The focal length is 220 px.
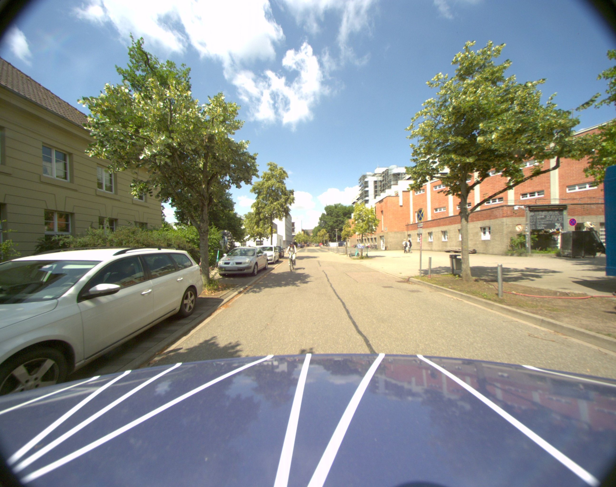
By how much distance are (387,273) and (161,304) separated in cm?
1096

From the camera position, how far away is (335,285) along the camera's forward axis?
9.00 m

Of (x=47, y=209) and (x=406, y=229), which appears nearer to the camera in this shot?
(x=47, y=209)

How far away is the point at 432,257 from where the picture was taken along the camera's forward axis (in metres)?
20.9

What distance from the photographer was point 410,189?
833 centimetres

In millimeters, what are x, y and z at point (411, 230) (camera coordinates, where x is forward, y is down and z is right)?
(34034, -2431, 16037)

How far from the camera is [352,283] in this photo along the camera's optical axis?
9491 mm

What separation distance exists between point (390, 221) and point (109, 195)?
34.2 meters

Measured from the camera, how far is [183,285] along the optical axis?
4501 mm

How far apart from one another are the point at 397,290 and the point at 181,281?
6.79 meters

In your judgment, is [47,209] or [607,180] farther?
[47,209]

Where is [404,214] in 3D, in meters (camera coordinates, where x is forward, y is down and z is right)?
(35.73, -5.17, 15.71)

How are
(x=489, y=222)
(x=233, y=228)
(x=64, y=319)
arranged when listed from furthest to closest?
(x=233, y=228)
(x=489, y=222)
(x=64, y=319)

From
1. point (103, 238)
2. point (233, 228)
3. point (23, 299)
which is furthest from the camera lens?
point (233, 228)

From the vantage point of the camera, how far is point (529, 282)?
7.90 m

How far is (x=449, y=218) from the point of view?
2475 cm

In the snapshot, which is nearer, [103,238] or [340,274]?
[103,238]

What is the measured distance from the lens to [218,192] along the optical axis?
27.9ft

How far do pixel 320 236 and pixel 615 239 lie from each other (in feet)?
245

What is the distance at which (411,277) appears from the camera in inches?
423

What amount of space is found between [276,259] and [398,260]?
11.2 metres

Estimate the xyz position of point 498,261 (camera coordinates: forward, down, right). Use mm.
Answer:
(15574, 1124, 13610)

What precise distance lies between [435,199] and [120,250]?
36066mm
